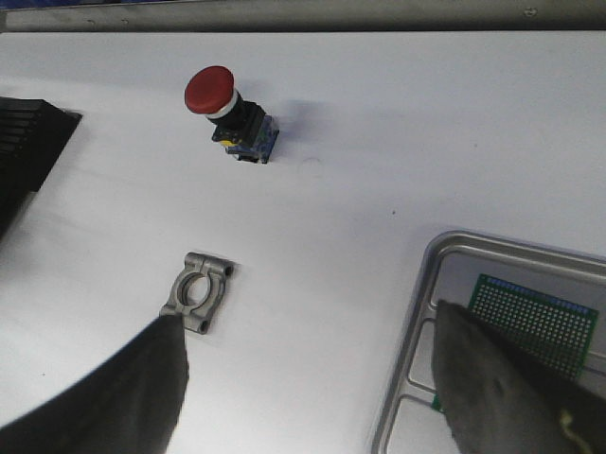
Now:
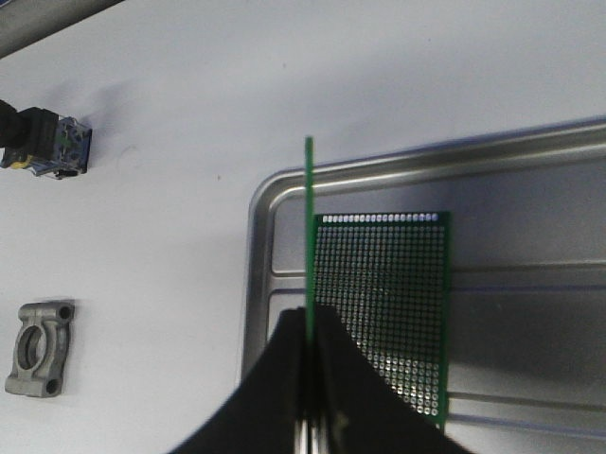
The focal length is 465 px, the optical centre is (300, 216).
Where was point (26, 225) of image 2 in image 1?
[195, 186]
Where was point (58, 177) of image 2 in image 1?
[239, 158]
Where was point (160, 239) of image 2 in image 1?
[327, 242]
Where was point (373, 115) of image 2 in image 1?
[548, 214]
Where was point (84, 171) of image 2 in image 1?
[265, 162]
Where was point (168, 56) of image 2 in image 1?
[366, 96]
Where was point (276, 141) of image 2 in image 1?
[454, 202]
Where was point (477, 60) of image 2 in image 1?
out of view
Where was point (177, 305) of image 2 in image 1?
[333, 300]
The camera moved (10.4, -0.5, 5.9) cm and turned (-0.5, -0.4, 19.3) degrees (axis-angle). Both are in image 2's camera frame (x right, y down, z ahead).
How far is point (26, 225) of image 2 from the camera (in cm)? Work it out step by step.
Match in image 1: (195, 186)
Lens distortion: small
With the camera's turn undone = (195, 186) rotated by (0.5, 0.4, -19.3) degrees = (194, 218)
Shift in x = 194 − 26 = 168 px
Pixels from centre = 194 − 300 = -106 px
Depth = (focal length × move right − pixels from centre × move ahead) / shift = (465 × 10.4 − (-106) × 5.9) / 168 = (4836 − (-625.4)) / 168 = 5461.4 / 168 = 32.5 cm
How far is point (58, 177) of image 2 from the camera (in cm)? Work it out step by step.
Match in image 1: (239, 158)
Lens distortion: small
With the camera's turn undone = (239, 158) rotated by (0.5, 0.4, -19.3) degrees = (226, 177)
Shift in x = 226 − 58 = 168 px
Pixels from centre = 226 − 300 = -74 px
Depth = (focal length × move right − pixels from centre × move ahead) / shift = (465 × 10.4 − (-74) × 5.9) / 168 = (4836 − (-436.6)) / 168 = 5272.6 / 168 = 31.4 cm
